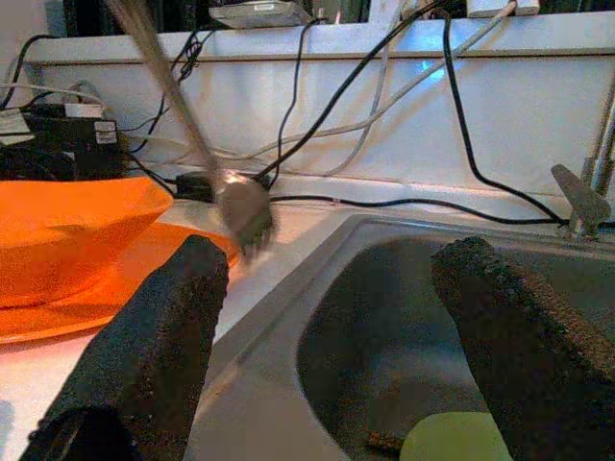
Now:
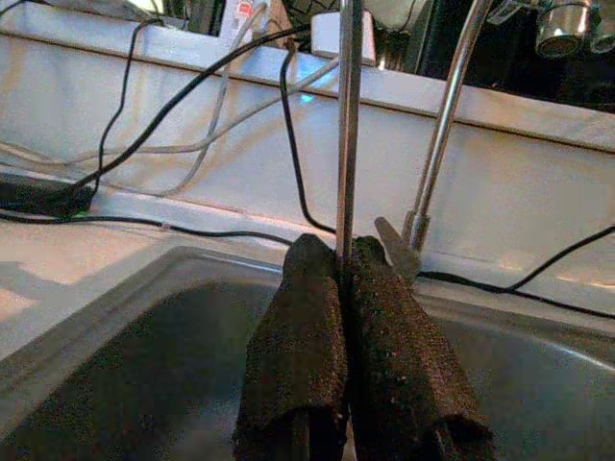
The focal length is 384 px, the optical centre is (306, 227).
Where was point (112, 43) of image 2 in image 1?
[284, 49]
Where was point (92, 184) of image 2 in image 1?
[273, 172]
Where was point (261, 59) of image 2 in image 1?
[417, 33]
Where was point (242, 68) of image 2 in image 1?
[400, 46]
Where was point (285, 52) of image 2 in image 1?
[441, 21]
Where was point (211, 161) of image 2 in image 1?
[371, 138]
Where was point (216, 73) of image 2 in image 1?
[376, 56]
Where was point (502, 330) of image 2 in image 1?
out of view
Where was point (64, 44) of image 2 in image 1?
[245, 58]
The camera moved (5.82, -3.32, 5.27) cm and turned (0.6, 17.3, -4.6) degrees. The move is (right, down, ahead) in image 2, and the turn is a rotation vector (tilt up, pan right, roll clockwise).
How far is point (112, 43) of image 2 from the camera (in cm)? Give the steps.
In image 1: (284, 49)
Lens distortion: small
Corrected for the turn = (284, 49) rotated by (-0.6, -17.3, 4.6) degrees = (178, 37)
Parallax in x = 178 - 112 = 66 px
Pixels from centre = 178 - 306 = -128 px
Depth = (focal length · move right - pixels from centre · move ahead) / parallax = (384 · 5.82 - (-128) · 5.27) / 66 = (2234.88 - (-674.56)) / 66 = 2909.44 / 66 = 44.1 cm
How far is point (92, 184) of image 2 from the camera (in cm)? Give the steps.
In image 1: (273, 172)
Lens distortion: small
Corrected for the turn = (273, 172) rotated by (-0.6, -17.3, 4.6) degrees = (154, 165)
Parallax in x = 154 - 92 = 62 px
Pixels from centre = 154 - 306 = -152 px
Depth = (focal length · move right - pixels from centre · move ahead) / parallax = (384 · 5.82 - (-152) · 5.27) / 62 = (2234.88 - (-801.04)) / 62 = 3035.92 / 62 = 49.0 cm
